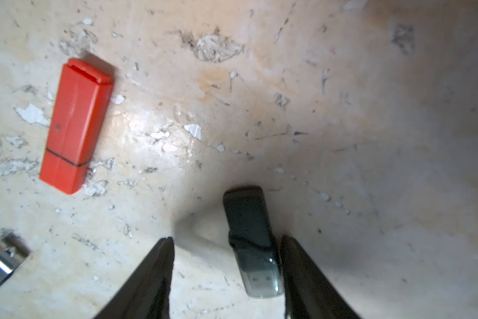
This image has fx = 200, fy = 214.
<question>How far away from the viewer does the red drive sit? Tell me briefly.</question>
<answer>Its depth is about 7.5 cm.</answer>
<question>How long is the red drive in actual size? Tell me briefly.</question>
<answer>I'd put the red drive at 5.4 cm.</answer>
